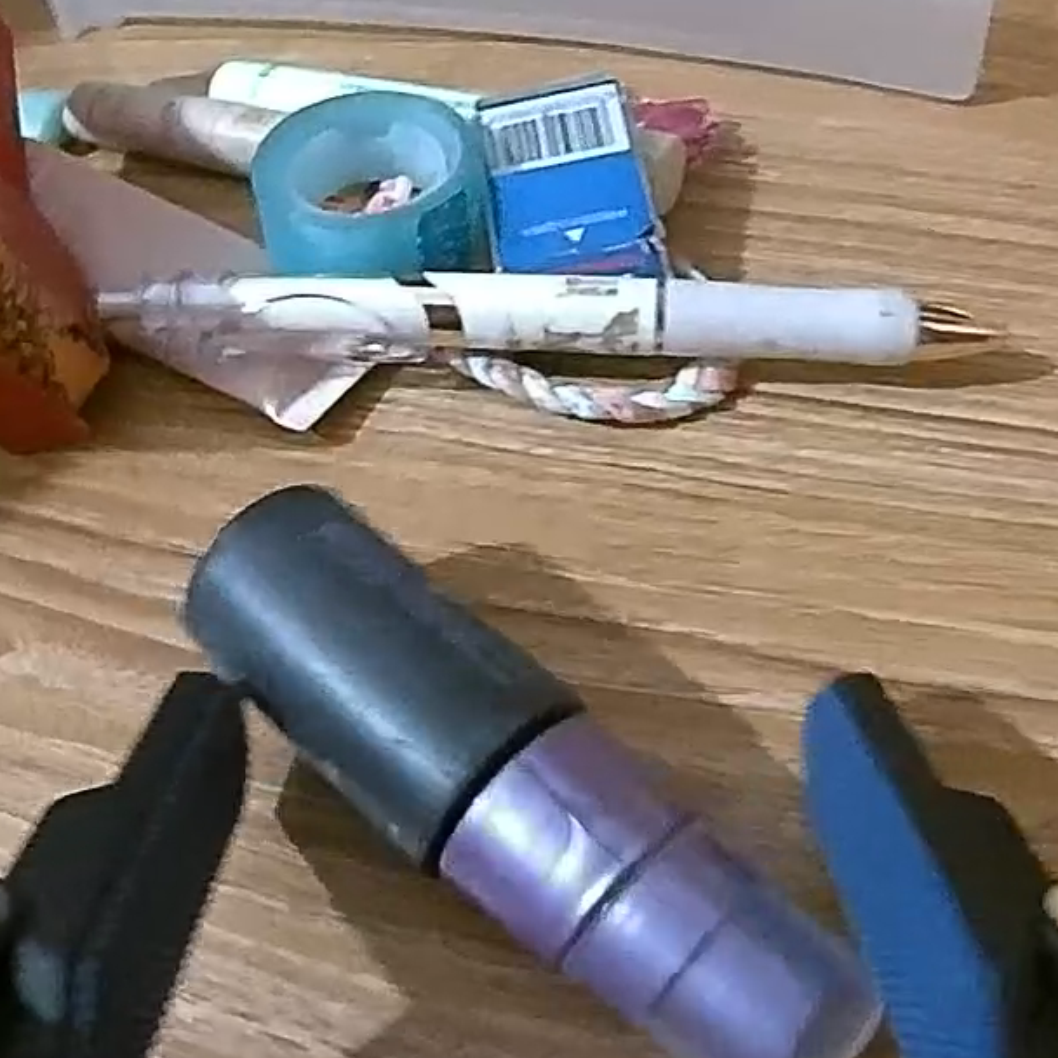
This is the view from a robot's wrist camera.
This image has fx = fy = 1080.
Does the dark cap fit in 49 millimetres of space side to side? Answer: yep
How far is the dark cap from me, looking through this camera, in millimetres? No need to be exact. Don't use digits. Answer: one hundred twelve millimetres
